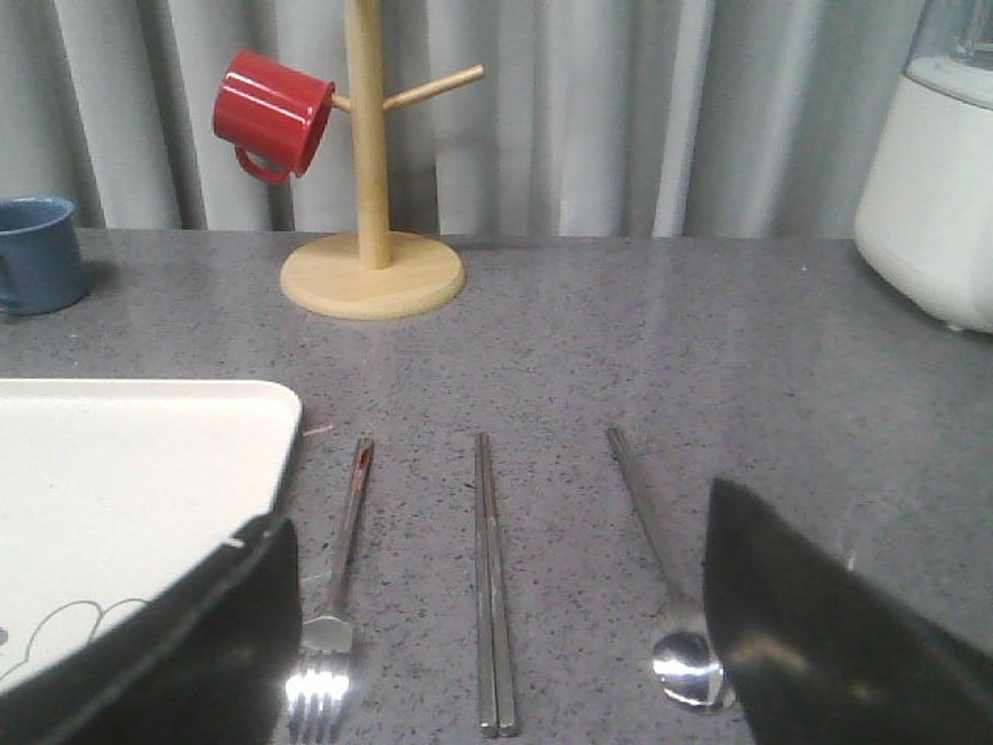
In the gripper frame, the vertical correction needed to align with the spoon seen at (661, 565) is 154 millimeters down.
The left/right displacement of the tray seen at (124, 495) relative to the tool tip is 194 millimeters to the left.
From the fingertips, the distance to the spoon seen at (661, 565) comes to 273 millimeters.
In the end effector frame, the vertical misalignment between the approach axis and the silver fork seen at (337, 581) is 152 millimeters down.
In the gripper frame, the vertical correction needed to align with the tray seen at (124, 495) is 137 millimeters down.
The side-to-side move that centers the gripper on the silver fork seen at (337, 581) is 76 millimeters to the left.
